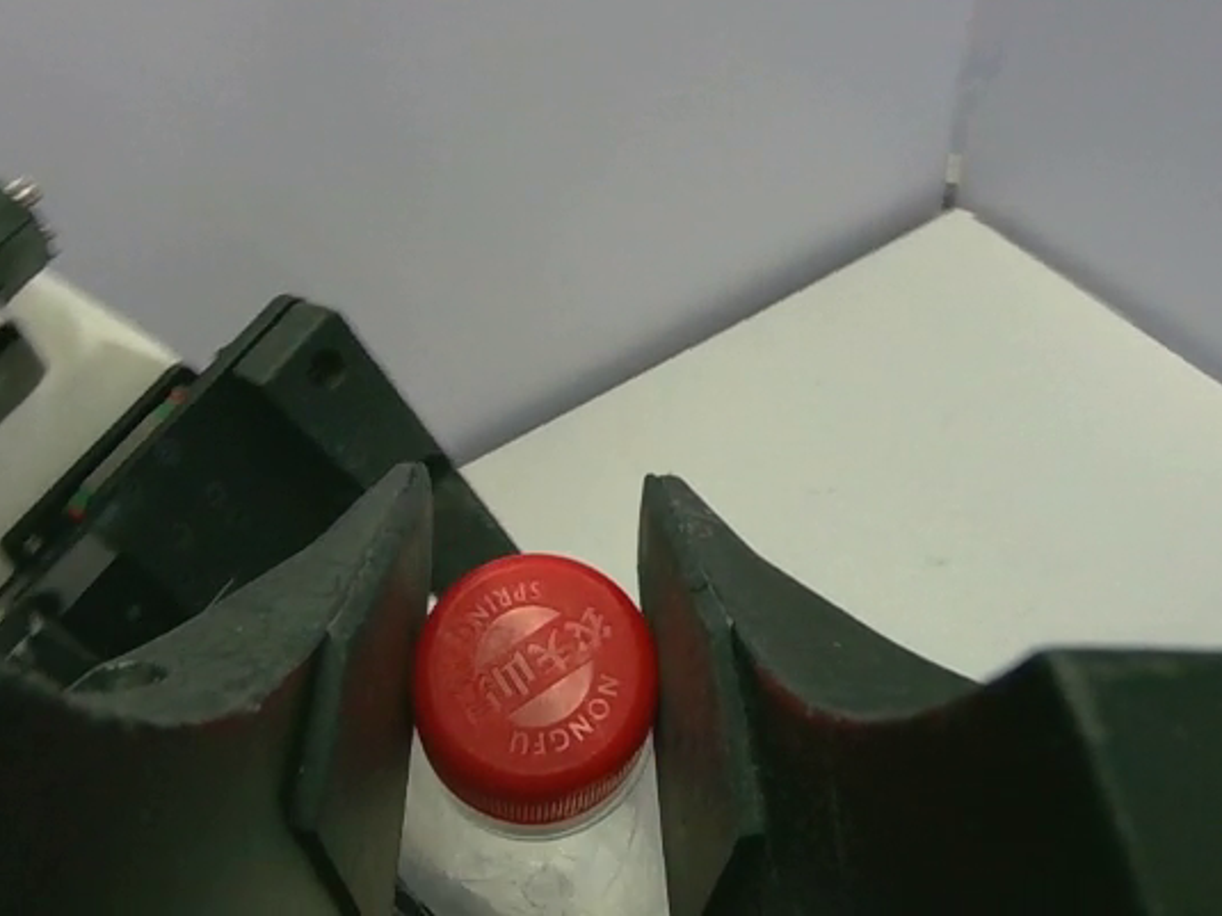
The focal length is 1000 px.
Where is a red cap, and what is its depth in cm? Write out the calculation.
Position in the image: (537, 652)
Edges: (534, 556), (534, 825)
Apparent span = 825 - 556 = 269 px
True span ≈ 3.0 cm
Depth = focal length · true span / apparent span = 1000 · 3.0 / 269 = 11.2 cm
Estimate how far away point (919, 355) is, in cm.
84.2
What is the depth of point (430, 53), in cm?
61.8
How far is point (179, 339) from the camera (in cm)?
65.4
